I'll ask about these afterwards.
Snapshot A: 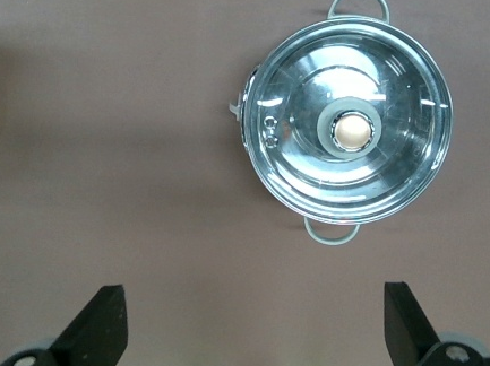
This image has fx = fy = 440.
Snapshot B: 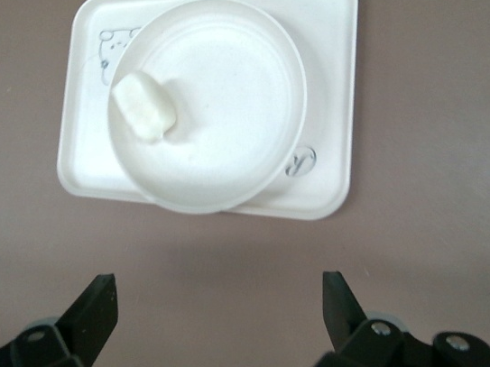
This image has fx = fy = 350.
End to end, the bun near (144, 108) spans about 2.4 inches.
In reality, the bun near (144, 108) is 1.6 inches wide.
